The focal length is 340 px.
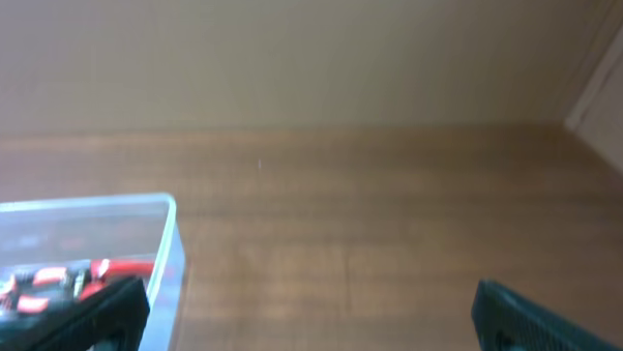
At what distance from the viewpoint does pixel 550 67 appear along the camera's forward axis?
603 millimetres

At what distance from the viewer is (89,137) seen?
63.7 cm

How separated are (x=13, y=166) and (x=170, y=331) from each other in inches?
17.95

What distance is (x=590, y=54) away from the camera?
23.20 inches

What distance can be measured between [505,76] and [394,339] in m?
0.514

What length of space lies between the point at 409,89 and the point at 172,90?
43.5 centimetres

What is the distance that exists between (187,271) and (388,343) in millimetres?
247

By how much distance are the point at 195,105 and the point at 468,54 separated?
0.500 m

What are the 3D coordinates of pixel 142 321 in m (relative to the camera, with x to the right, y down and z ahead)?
(-0.047, 0.041, 0.093)

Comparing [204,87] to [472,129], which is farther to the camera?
[472,129]

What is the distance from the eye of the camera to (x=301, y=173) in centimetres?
55.6

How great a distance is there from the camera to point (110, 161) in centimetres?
58.1

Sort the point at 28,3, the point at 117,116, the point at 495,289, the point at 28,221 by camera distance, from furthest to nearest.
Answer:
the point at 117,116 > the point at 28,3 > the point at 28,221 > the point at 495,289

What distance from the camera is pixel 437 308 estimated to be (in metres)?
0.377

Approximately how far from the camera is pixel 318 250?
1.435 feet

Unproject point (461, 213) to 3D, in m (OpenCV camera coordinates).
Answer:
(0.217, 0.055, 0.487)

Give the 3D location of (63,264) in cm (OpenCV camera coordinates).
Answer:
(-31.5, 11.3, 42.3)

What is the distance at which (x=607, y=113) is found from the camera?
0.595 metres

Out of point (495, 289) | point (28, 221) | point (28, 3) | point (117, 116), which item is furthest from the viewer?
point (117, 116)

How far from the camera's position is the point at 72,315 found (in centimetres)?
6.8

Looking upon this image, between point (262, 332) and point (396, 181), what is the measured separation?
12.10 inches

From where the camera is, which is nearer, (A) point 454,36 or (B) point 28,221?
(B) point 28,221
